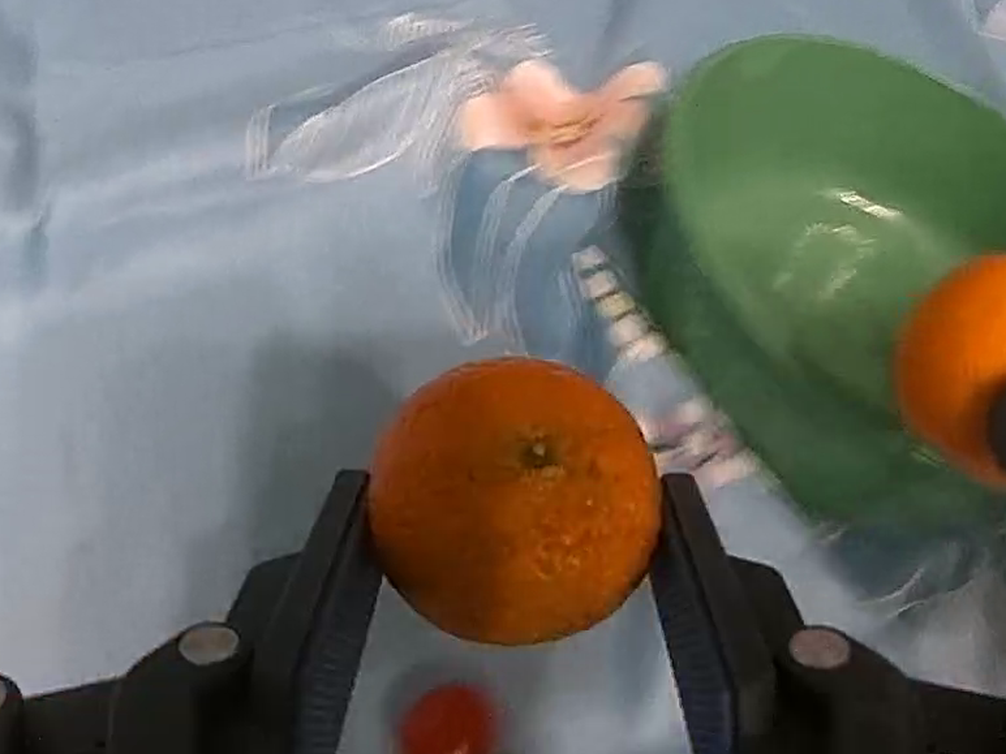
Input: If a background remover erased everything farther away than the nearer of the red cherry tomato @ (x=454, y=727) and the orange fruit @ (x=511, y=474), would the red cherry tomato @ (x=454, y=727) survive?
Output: No
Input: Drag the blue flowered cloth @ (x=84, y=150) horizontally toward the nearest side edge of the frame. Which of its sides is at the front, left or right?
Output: Left
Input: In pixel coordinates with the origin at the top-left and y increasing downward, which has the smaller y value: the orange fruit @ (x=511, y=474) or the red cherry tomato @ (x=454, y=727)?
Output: The orange fruit
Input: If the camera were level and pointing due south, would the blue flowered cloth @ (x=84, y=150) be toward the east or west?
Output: East
